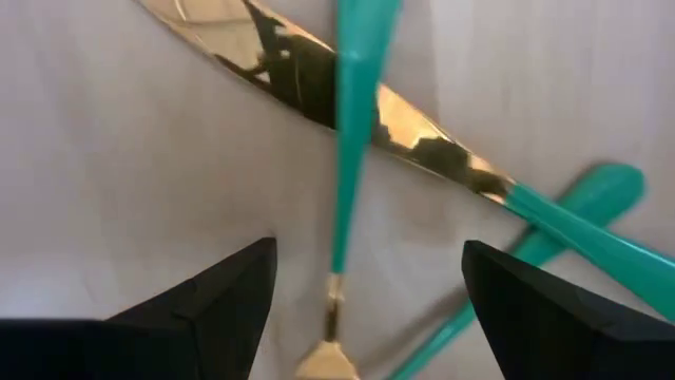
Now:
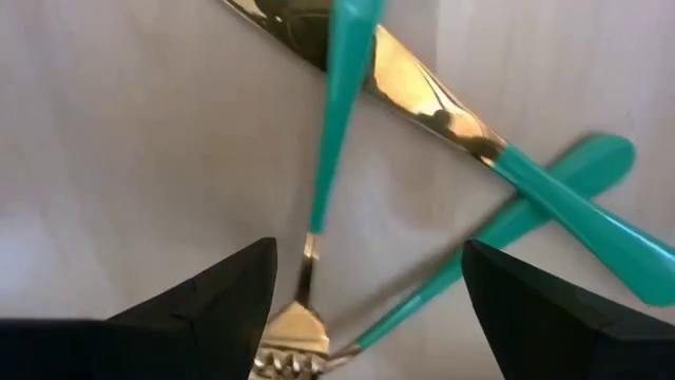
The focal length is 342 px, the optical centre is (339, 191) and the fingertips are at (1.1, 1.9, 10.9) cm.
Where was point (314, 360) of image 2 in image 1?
out of view
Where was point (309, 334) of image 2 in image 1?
[340, 374]
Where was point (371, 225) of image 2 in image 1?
[392, 266]
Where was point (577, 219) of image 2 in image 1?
[590, 244]
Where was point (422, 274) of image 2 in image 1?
[446, 311]
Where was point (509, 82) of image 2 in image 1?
[510, 125]
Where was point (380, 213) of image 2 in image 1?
[399, 255]
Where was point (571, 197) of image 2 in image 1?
[581, 224]
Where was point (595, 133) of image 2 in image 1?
[601, 162]
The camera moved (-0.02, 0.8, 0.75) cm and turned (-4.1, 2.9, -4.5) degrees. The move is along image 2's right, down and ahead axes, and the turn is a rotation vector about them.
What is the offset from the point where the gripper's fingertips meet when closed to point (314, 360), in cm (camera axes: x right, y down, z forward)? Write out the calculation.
Same point in image 1: out of view, so can't triangulate
Depth by eye ~ 13.2 cm
Right of the camera = (x - centre x) * depth / focal length = (314 - 339) * 13.2 / 342 = -1.0 cm
Down from the camera = (y - centre y) * depth / focal length = (360 - 191) * 13.2 / 342 = 6.5 cm
Offset = (right, down, depth) - fingertips = (-1.0, 6.5, 13.2) - (1.1, 1.9, 10.9) = (-2.1, 4.6, 2.3) cm
Between the fingers? no
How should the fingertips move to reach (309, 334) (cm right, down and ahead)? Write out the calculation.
Same point in image 1: (340, 374)
Lens distortion: small, but there's too little parallax to triangulate reliably
Depth by eye ~ 12.8 cm
Right of the camera = (x - centre x) * depth / focal length = (309 - 339) * 12.8 / 342 = -1.1 cm
Down from the camera = (y - centre y) * depth / focal length = (334 - 191) * 12.8 / 342 = 5.4 cm
Offset = (right, down, depth) - fingertips = (-1.1, 5.4, 12.8) - (1.1, 1.9, 10.9) = (-2.2, 3.5, 1.9) cm
Between the fingers? no
